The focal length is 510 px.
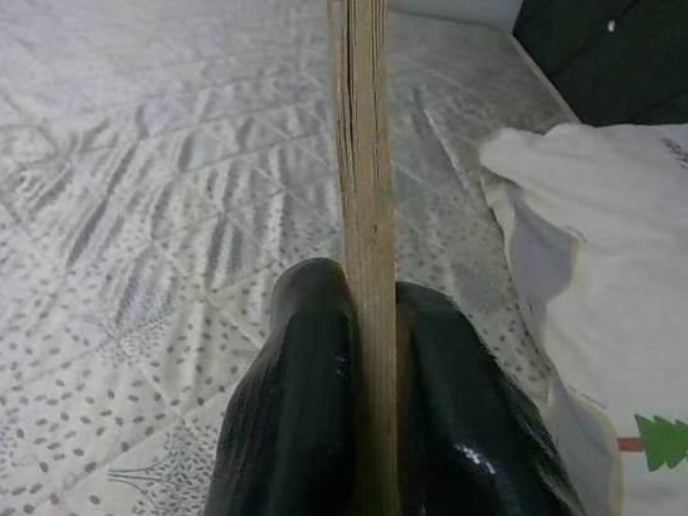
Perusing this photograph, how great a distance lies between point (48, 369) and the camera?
43.6cm

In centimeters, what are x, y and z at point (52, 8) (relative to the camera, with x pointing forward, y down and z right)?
(96.7, -48.2, -56.3)

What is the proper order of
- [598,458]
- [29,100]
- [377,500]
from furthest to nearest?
1. [29,100]
2. [598,458]
3. [377,500]

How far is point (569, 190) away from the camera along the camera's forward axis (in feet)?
1.968

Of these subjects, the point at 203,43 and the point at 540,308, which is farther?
the point at 203,43

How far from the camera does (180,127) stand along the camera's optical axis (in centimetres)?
74.9

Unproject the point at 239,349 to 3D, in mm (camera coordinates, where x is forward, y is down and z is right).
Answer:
(491, 88, -101)

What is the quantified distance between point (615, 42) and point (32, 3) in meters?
1.117

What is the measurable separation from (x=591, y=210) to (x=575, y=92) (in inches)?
24.60

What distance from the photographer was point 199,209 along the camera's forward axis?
24.61 inches

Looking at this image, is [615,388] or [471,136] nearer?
[615,388]

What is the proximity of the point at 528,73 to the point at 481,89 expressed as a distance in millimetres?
196

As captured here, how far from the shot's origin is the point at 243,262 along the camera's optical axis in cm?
57.7

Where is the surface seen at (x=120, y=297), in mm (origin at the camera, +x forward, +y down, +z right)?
(507, 40, -225)

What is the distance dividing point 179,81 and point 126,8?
0.327 metres

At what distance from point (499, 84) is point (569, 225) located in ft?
2.152

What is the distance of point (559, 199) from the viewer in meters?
0.596

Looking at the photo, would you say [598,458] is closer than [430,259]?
Yes

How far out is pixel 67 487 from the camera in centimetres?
37.3

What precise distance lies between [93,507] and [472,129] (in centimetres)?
82.2

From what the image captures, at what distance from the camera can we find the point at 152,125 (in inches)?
29.16

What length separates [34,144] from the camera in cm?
65.8

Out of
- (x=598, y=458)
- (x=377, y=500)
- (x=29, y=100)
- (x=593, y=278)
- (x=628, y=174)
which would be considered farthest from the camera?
(x=29, y=100)
